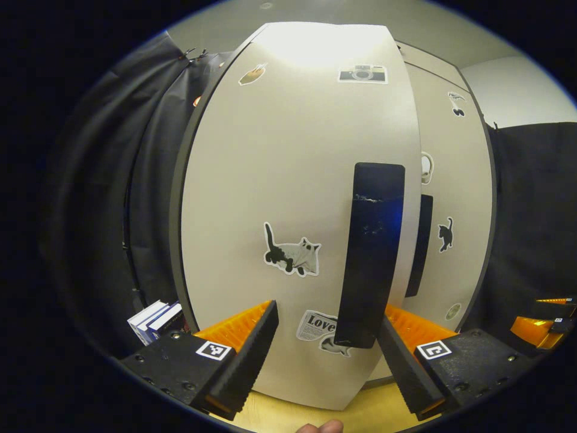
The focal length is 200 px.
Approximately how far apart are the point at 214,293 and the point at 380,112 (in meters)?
0.250

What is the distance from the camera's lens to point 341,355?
13.4 cm

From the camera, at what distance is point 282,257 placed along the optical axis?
0.152m

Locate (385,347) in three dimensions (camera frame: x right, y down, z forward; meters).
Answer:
(0.055, 0.094, 0.081)

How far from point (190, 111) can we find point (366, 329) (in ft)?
2.583

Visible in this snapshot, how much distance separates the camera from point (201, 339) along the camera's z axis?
74 mm

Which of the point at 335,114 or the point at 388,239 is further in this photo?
the point at 335,114

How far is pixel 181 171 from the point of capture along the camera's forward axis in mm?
198

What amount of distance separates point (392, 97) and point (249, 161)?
0.141 metres

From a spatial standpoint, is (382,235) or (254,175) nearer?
(382,235)

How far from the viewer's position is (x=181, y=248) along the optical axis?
0.197m

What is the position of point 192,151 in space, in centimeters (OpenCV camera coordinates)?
(-11.5, -8.4, 19.2)

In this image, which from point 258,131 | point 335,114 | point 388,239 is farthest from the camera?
point 258,131

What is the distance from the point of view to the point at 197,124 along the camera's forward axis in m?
0.193

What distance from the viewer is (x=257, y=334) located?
96mm

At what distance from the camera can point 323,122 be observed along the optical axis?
139 millimetres

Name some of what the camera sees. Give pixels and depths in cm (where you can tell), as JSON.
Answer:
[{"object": "small black cat sticker", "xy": [446, 233]}, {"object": "newspaper sticker", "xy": [317, 325], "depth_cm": 14.3}]

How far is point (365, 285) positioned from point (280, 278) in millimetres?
72
